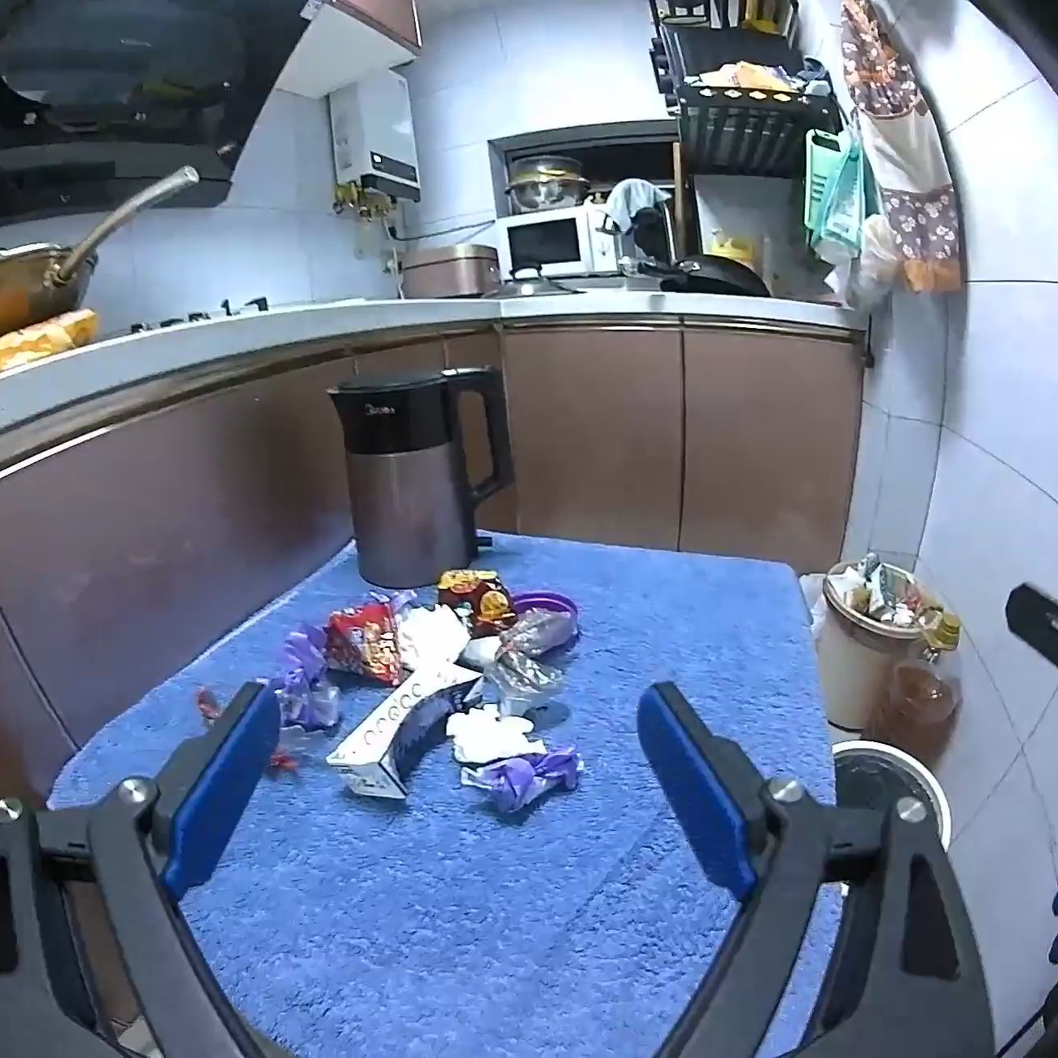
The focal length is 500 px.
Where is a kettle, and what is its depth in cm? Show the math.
Position in the image: (418, 480)
Edge pixels: (348, 491), (512, 468)
Apparent span = sqrt((512 - 348)**2 + (491 - 468)**2) = 166 px
Physical span ~ 19.9 cm
Depth = focal length * physical span / apparent span = 500 * 19.9 / 166 = 59.9 cm
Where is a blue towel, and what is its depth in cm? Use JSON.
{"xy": [671, 618], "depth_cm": 47.1}
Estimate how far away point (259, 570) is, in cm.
58.1
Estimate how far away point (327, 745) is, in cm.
36.9
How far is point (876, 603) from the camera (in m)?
0.71
